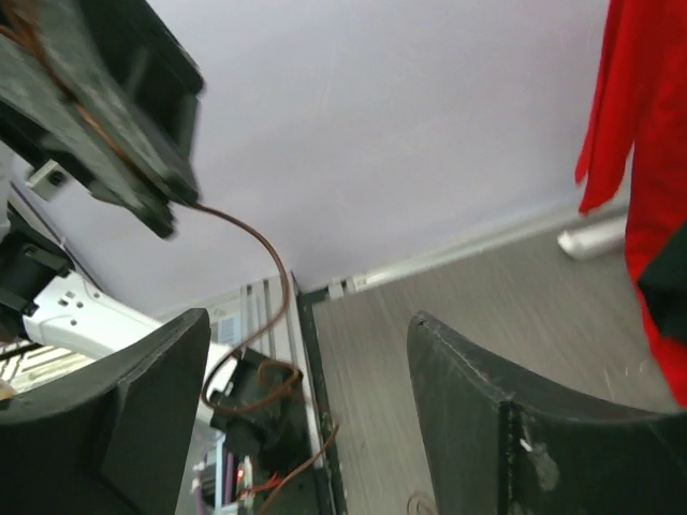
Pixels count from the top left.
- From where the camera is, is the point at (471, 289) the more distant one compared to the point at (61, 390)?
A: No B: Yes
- B
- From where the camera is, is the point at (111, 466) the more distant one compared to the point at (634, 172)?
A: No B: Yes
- A
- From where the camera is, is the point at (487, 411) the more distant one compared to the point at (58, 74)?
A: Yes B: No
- B
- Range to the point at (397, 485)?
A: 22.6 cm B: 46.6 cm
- B
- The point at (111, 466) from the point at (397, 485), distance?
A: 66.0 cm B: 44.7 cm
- B
